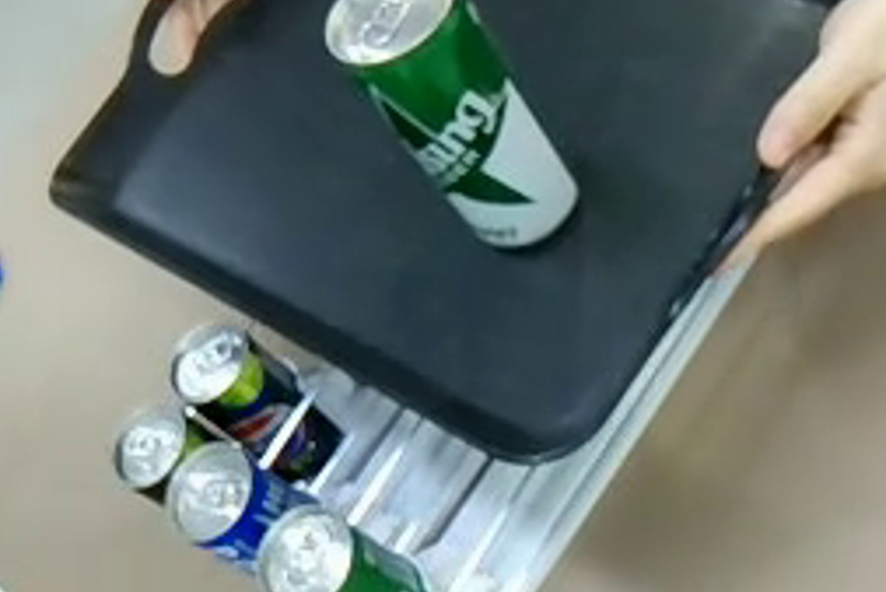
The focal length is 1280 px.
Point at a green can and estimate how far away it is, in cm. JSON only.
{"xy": [404, 26], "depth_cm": 44.9}
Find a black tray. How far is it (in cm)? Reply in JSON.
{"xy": [653, 15], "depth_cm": 57.7}
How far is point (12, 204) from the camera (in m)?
1.042
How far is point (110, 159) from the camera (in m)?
0.706
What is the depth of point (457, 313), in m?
0.562
